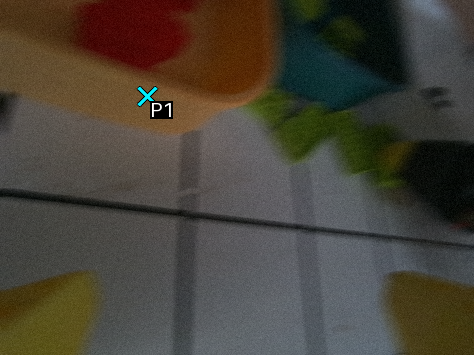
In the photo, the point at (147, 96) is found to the left of the gripper.
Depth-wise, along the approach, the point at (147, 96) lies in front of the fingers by 0.063 meters.
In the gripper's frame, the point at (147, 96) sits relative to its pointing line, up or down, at 0.048 meters up.
